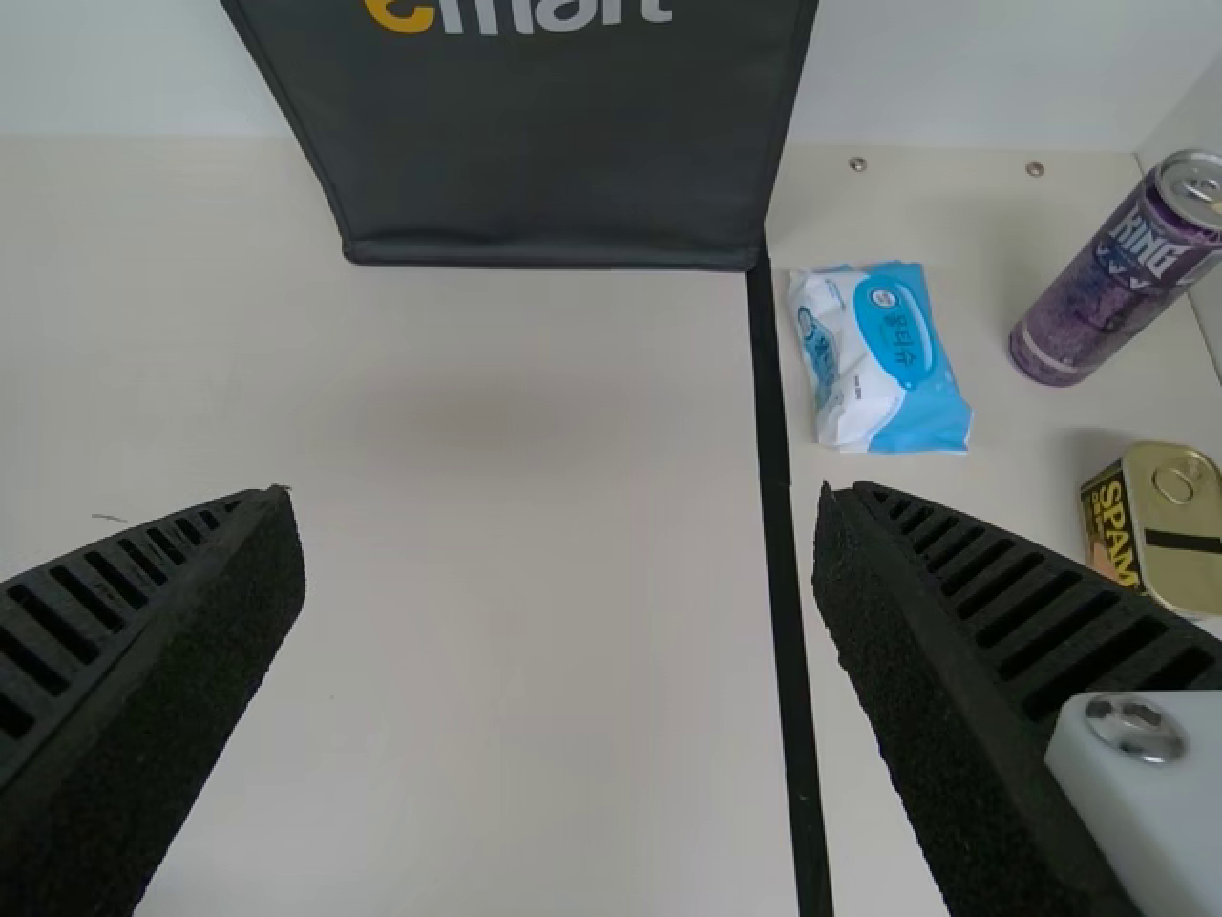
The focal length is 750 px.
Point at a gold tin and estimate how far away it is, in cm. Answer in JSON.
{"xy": [1152, 507], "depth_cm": 41.8}
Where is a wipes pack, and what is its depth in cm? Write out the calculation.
Pixel: (875, 362)
Edge pixels: (861, 269), (900, 451)
Apparent size = √((900 − 861)² + (451 − 269)²) = 186 px
True size ≈ 11.7 cm
Distance from the camera = focal length × true size ÷ apparent size = 750 × 11.7 ÷ 186 = 47.2 cm
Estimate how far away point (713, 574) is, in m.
0.445
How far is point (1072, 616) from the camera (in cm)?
7.8
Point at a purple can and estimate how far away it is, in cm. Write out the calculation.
Pixel: (1156, 247)
Edge pixels: (1094, 240), (1167, 304)
Apparent size = √((1167 − 1094)² + (304 − 240)²) = 97 px
True size ≈ 5.3 cm
Distance from the camera = focal length × true size ÷ apparent size = 750 × 5.3 ÷ 97 = 41.0 cm
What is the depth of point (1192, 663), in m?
0.071
